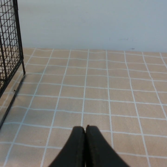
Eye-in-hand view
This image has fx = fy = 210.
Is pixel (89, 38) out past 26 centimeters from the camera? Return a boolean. True
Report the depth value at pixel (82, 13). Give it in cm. 57.0 centimeters
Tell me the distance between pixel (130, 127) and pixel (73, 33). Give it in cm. 34.7 centimeters
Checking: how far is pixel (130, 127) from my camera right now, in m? 0.354 meters
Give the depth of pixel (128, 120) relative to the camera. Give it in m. 0.367 meters
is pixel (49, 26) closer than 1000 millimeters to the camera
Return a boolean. True
